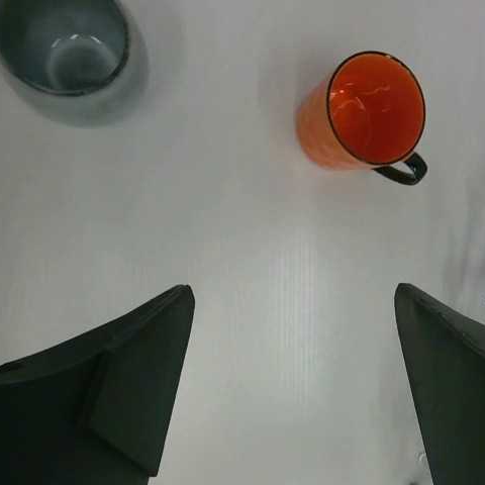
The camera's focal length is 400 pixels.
with the gripper stationary, does the squat orange-red cup near x=362, y=118 need to move left to line up with it? Write 1 for yes and 0 for no. Answer: 1
fingertips short of the squat orange-red cup near x=362, y=118 after moving the gripper 10 centimetres forward? Write 1 for yes and 0 for no. Answer: 1
which way to slide the light blue cup near x=73, y=56 so it lines up with the gripper, left or right in the photo? Answer: right
Advancing 10 centimetres: do the gripper fingertips stop short of the light blue cup near x=73, y=56? Write 1 for yes and 0 for no. Answer: 1
